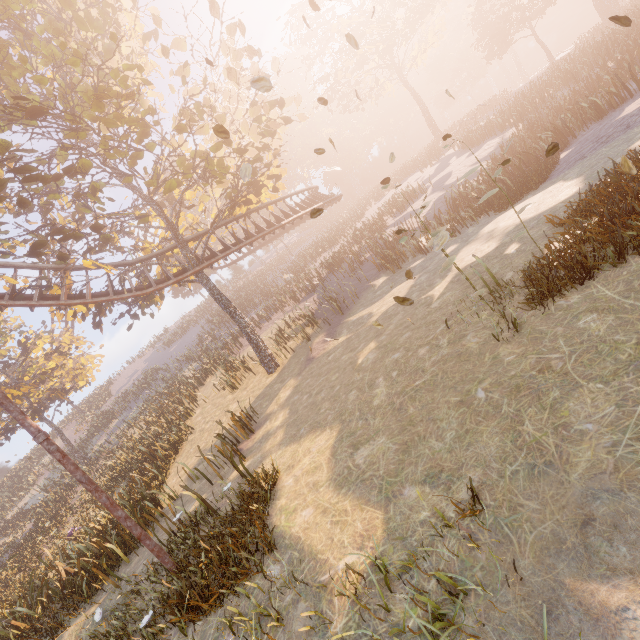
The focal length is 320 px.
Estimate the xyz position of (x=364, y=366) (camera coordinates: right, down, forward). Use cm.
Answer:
(124, 130, 893)

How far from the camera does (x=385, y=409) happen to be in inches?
247

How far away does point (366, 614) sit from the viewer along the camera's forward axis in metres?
3.39

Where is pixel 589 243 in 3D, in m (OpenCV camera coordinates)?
(4.63, -1.31, 5.49)

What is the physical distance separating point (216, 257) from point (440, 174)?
20761mm

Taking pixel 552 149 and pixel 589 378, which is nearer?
pixel 552 149

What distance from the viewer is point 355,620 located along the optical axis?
134 inches

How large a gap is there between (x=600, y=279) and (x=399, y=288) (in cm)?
919

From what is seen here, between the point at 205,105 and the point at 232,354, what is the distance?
16.0 meters

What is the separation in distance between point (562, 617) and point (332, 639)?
80.9 inches

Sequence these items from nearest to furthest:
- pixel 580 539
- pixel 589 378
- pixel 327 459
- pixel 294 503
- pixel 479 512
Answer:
pixel 580 539
pixel 479 512
pixel 589 378
pixel 294 503
pixel 327 459

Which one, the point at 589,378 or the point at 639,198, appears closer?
the point at 589,378

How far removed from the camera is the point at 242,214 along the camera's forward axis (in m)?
19.3

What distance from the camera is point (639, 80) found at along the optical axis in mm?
12531

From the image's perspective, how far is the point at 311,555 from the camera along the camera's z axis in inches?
175

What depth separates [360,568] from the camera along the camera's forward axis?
3.85 meters

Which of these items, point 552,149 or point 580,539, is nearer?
point 580,539

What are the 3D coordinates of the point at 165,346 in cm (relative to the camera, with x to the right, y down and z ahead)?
(-2651, 455, 5491)

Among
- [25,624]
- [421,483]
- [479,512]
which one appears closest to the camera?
[479,512]

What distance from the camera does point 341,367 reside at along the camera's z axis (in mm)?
10445

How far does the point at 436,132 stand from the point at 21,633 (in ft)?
156

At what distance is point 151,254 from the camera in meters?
16.1

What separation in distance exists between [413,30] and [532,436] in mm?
42725
